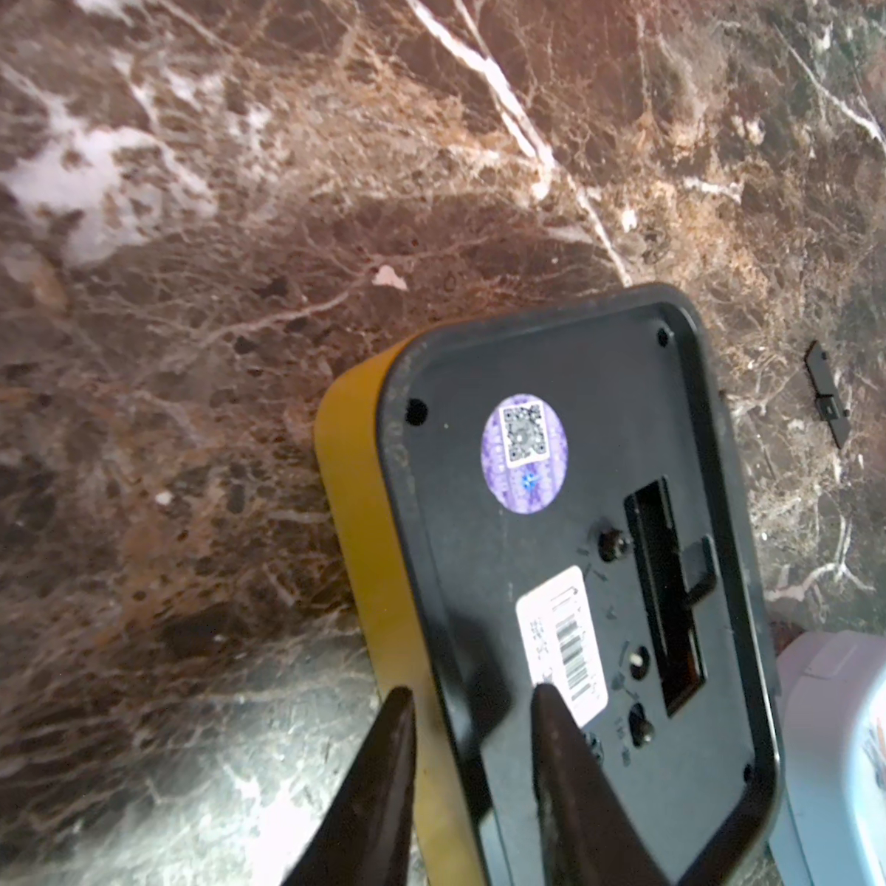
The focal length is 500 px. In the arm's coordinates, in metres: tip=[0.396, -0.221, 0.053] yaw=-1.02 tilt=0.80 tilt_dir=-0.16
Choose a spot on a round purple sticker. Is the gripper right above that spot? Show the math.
Round purple sticker: at (523, 435)
Where the gripper would land: (470, 711)
Error right in the image ≈ 0.012 m
Error up in the image ≈ 0.050 m
Image right, in the arm's axes = (cos(yaw), sin(yaw)) = (cos(-1.02), sin(-1.02)) = (0.523, -0.852)
Image up, in the arm's axes = (-sin(yaw), cos(yaw)) = (0.852, 0.523)
Move = error right × image right + error up × image up = 0.012 × (0.523, -0.852) + 0.050 × (0.852, 0.523) = (0.049, 0.016) m
Goal = tip + move = (0.396, -0.221) + (0.049, 0.016) = (0.445, -0.205) m
Distance to move = √(0.049² + 0.016²) = 0.052 m
Lined up (within 0.02 m)? 0.052 ≥ 0.02, so no
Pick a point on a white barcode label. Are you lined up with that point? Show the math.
White barcode label: at (553, 607)
Where the gripper would land: (470, 711)
Error right in the image ≈ 0.021 m
Error up in the image ≈ 0.017 m
Image right, in the arm's axes = (cos(yaw), sin(yaw)) = (cos(-1.02), sin(-1.02)) = (0.523, -0.852)
Image up, in the arm's axes = (-sin(yaw), cos(yaw)) = (0.852, 0.523)
Move = error right × image right + error up × image up = 0.021 × (0.523, -0.852) + 0.017 × (0.852, 0.523) = (0.025, -0.009) m
Goal = tip + move = (0.396, -0.221) + (0.025, -0.009) = (0.421, -0.230) m
Distance to move = √(0.025² + (-0.009)²) = 0.027 m
Lined up (within 0.02 m)? 0.027 ≥ 0.02, so no
